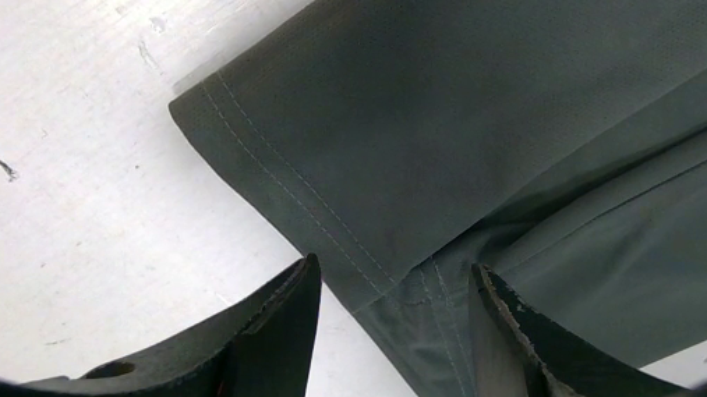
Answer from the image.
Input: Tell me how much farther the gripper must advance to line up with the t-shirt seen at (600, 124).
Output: About 6.9 centimeters along the axis.
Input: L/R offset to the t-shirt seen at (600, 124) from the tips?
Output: Should be 7.2 centimeters to the right.
